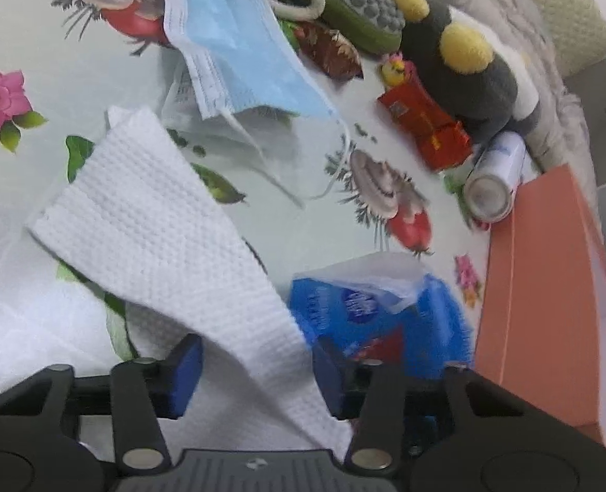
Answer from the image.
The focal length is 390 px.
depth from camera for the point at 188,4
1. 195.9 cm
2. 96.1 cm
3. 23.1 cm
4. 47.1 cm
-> 3. 23.1 cm
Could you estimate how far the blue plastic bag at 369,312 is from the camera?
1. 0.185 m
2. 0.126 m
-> 1. 0.185 m
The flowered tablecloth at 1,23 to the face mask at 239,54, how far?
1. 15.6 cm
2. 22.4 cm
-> 1. 15.6 cm
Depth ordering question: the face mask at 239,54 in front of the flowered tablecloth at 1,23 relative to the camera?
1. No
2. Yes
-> 1. No
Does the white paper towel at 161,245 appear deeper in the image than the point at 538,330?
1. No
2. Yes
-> 1. No
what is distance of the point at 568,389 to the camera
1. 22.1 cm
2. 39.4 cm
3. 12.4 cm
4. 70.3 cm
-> 1. 22.1 cm
